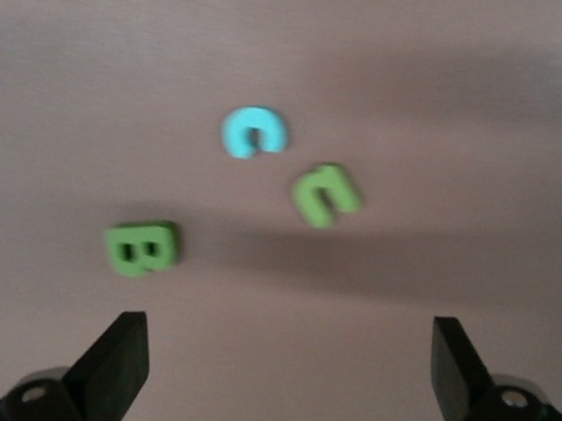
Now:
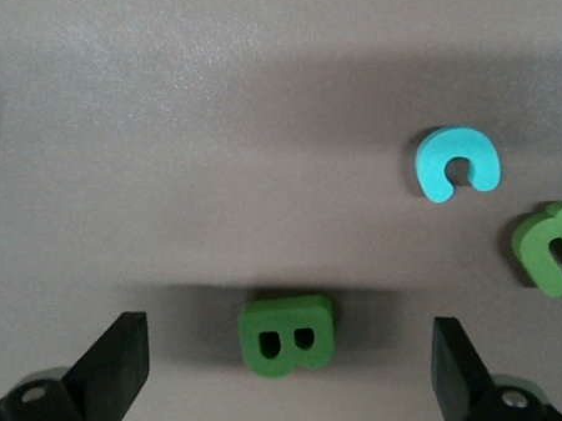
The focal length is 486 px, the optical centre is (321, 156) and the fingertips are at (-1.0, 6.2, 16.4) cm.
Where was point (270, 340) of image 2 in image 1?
[126, 248]
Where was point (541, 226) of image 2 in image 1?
[311, 179]
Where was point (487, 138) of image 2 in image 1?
[270, 115]
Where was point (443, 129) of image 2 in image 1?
[244, 108]
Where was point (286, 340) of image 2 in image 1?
[138, 249]
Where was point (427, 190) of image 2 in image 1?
[233, 150]
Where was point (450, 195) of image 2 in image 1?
[248, 154]
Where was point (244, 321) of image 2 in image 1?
[108, 235]
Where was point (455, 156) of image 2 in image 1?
[251, 127]
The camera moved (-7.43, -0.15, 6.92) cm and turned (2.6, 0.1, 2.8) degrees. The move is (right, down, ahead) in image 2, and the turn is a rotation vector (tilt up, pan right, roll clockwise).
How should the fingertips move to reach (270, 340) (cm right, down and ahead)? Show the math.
In image 1: (126, 248)
Lens distortion: small
Corrected for the turn = (126, 248) rotated by (-2.6, -0.1, -2.8) degrees = (128, 281)
Shift in x = 128 - 270 = -142 px
Pixels from centre = 128 - 321 = -193 px
Depth = (focal length * move right - pixels from centre * move ahead) / shift = (486 * (-7.43) - (-193) * 6.92) / (-142) = (-3610.98 - (-1335.56)) / (-142) = -2275.42 / (-142) = 16.0 cm
Right of the camera = (x - centre x) * depth / focal length = (270 - 321) * 16.0 / 486 = -1.7 cm
Down from the camera = (y - centre y) * depth / focal length = (340 - 156) * 16.0 / 486 = 6.1 cm
Offset = (right, down, depth) - fingertips = (-1.7, 6.1, 16.0) - (-1.0, 6.2, 16.4) = (-0.7, -0.1, -0.4) cm
Is that point where the fingertips would close? yes
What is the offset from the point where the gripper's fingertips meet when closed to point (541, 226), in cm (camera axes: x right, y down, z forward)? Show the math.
In image 1: (311, 179)
Lens distortion: small
Corrected for the turn = (311, 179) rotated by (-2.6, -0.1, -2.8) degrees = (312, 202)
Shift in x = 312 - 541 = -229 px
Pixels from centre = 312 - 321 = -9 px
Depth = (focal length * move right - pixels from centre * move ahead) / shift = (486 * (-7.43) - (-9) * 6.92) / (-229) = (-3610.98 - (-62.28)) / (-229) = -3548.7 / (-229) = 15.5 cm
Right of the camera = (x - centre x) * depth / focal length = (541 - 321) * 15.5 / 486 = 7.0 cm
Down from the camera = (y - centre y) * depth / focal length = (226 - 156) * 15.5 / 486 = 2.2 cm
Offset = (right, down, depth) - fingertips = (7.0, 2.2, 15.5) - (-1.0, 6.2, 16.4) = (8.0, -4.0, -0.9) cm
Is that point where the fingertips would close? no
